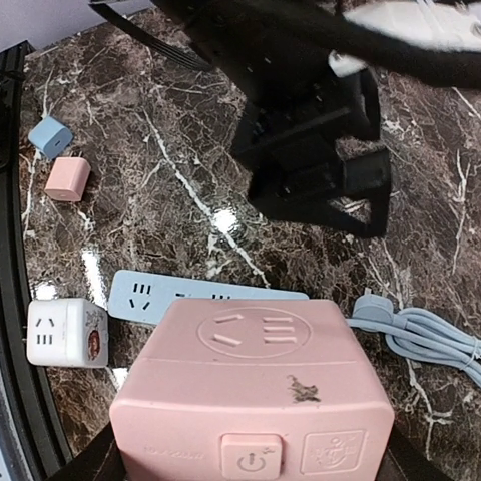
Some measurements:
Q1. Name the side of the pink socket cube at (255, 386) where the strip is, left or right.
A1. Left.

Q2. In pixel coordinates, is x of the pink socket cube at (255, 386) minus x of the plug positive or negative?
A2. Negative.

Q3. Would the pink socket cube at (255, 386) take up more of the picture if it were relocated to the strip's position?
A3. No.

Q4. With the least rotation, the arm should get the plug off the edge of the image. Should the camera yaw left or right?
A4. Left.

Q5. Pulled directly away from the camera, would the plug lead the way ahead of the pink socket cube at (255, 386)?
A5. Yes.

